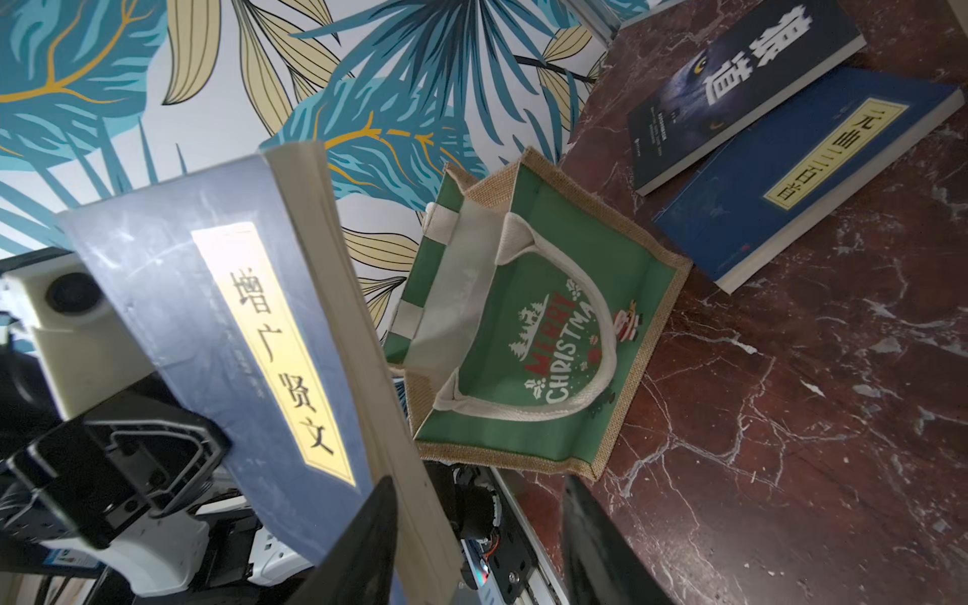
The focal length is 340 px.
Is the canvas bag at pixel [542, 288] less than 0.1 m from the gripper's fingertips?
No

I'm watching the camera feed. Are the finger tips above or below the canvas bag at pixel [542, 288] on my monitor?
Below

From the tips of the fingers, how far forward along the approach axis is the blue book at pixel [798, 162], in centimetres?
26.4 cm

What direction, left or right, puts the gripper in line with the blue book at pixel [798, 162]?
Right

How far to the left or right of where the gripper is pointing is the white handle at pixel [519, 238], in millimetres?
32 mm right

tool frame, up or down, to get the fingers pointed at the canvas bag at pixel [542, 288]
Down

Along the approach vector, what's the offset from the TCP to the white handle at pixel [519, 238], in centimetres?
19.3 cm

